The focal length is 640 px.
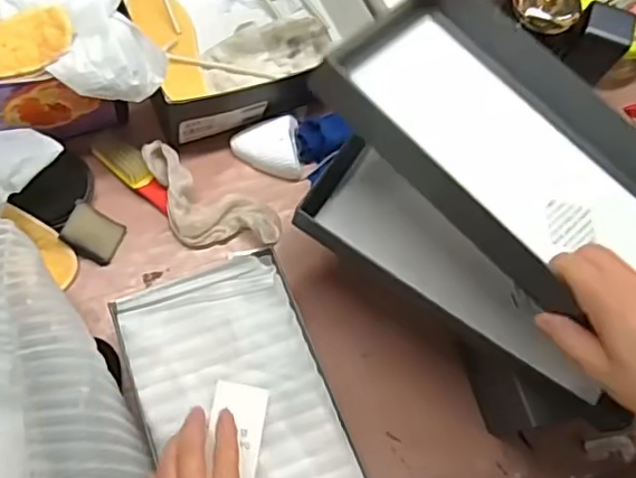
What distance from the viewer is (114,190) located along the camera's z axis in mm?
663

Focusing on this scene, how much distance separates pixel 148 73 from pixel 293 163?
0.189 metres

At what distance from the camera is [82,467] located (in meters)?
0.467

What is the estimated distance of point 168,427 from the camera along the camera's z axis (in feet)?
1.685

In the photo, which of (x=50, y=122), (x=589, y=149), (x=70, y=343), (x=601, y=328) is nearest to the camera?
(x=601, y=328)

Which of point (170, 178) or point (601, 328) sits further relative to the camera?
point (170, 178)

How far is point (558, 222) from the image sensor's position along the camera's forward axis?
509 mm

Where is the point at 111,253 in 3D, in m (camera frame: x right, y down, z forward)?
(-0.218, 0.015, 0.645)

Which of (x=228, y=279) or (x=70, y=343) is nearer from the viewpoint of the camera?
(x=70, y=343)

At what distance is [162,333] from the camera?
1.787 ft

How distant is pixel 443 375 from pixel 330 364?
0.355 feet

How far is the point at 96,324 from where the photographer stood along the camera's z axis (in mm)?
623

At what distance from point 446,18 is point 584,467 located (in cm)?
43.2

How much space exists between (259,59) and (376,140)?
0.334 m

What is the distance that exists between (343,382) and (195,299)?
0.180 m

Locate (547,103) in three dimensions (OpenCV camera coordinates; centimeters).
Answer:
(18.3, -11.3, 54.7)

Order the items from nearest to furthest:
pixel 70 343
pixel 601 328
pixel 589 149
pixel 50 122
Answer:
pixel 601 328
pixel 70 343
pixel 589 149
pixel 50 122

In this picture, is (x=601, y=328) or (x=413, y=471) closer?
(x=601, y=328)

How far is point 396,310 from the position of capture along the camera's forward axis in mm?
662

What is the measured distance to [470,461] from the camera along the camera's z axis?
2.109 feet

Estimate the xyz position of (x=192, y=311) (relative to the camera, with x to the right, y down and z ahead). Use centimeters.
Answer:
(-11.3, 6.3, 55.8)

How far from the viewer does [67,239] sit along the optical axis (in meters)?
0.625

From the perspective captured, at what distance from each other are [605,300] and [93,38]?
17.87 inches
